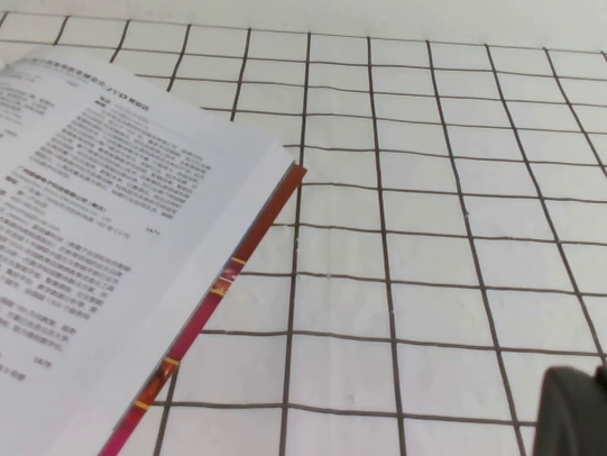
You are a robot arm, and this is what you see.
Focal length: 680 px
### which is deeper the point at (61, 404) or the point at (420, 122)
point at (420, 122)

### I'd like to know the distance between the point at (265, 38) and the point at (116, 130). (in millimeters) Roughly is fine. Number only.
204

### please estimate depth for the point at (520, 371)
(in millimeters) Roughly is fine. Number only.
301

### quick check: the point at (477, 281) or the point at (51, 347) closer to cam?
point at (51, 347)

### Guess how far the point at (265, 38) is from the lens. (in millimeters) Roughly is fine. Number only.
543

